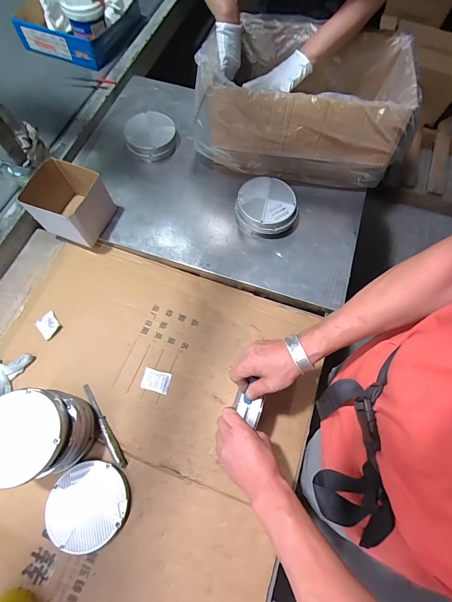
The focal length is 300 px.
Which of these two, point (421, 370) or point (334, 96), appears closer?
point (421, 370)

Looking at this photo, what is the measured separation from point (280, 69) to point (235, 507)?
932 mm

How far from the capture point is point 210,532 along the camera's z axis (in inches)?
20.41

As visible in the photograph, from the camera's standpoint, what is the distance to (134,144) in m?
0.774

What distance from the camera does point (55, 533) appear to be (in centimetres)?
50.4

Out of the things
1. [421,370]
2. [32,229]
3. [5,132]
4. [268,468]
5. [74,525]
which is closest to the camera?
[421,370]

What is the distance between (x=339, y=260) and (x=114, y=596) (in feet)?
2.507

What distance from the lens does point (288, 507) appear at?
1.213 ft

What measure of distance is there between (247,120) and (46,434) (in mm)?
708

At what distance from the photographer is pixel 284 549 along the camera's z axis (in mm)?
344

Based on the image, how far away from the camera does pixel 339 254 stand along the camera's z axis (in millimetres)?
712

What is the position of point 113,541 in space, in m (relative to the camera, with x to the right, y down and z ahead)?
(-0.194, 0.414, 0.511)

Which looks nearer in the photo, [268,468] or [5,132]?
[268,468]

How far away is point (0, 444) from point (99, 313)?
0.966 feet

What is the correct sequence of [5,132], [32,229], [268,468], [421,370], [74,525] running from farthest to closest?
1. [32,229]
2. [5,132]
3. [74,525]
4. [268,468]
5. [421,370]

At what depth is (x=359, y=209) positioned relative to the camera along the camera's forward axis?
0.768m

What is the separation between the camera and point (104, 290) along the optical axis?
2.264 ft

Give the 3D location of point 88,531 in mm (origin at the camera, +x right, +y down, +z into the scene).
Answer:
(-232, 391, 503)

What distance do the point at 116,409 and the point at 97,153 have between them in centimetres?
65.5

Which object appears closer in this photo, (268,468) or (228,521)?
(268,468)

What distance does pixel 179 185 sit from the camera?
784mm

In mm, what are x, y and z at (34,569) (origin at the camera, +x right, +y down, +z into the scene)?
(-319, 448, 496)

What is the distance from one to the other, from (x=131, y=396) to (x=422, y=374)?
51.0cm
